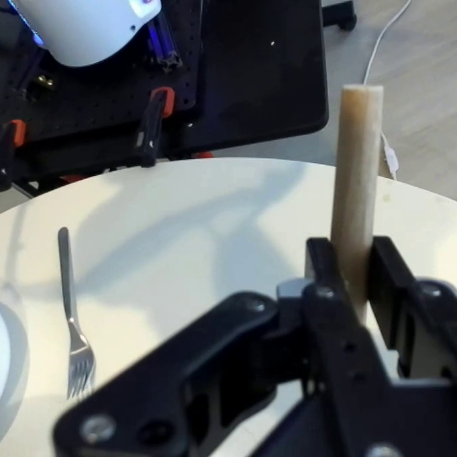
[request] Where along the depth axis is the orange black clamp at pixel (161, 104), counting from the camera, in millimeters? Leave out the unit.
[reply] 580
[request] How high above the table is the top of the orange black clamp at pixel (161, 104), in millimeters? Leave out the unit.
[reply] 29
